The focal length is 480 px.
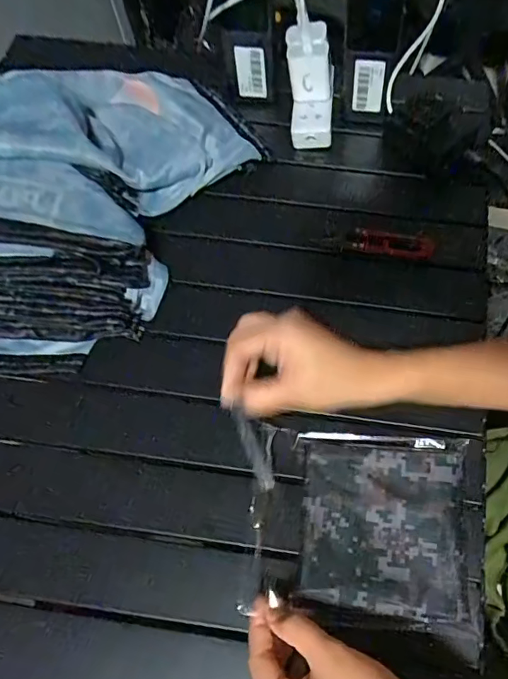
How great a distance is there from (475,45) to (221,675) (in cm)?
135.5

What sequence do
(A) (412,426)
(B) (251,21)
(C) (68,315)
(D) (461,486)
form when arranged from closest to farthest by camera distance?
(D) (461,486) → (A) (412,426) → (C) (68,315) → (B) (251,21)

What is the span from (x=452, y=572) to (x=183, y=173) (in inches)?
17.51

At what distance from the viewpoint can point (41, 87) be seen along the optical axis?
495 millimetres

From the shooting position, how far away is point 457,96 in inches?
51.29

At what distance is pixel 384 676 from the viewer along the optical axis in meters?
0.227

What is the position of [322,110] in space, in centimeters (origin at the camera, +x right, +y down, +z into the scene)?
(8.2, -23.5, 55.9)

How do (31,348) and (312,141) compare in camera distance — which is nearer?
(31,348)

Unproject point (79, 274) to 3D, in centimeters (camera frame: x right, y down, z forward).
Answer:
(-13.5, -4.4, 43.0)

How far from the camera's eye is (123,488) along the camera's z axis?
1.246 feet

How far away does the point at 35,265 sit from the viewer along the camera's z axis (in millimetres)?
425

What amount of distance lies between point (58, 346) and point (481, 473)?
376 millimetres

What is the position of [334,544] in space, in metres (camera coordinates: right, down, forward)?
(0.059, 0.148, 0.314)

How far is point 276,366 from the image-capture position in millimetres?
336

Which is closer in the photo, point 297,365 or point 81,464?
point 297,365

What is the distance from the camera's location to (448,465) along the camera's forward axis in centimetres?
33.7

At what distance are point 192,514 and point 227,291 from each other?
213 millimetres

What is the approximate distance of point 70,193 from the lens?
463 mm

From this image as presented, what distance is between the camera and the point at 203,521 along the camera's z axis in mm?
357

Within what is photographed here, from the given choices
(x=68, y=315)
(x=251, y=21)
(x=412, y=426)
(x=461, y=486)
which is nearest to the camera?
(x=461, y=486)

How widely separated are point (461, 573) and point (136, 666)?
0.236 m

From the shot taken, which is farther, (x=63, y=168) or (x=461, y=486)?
(x=63, y=168)

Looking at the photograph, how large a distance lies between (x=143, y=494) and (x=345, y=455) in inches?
6.36
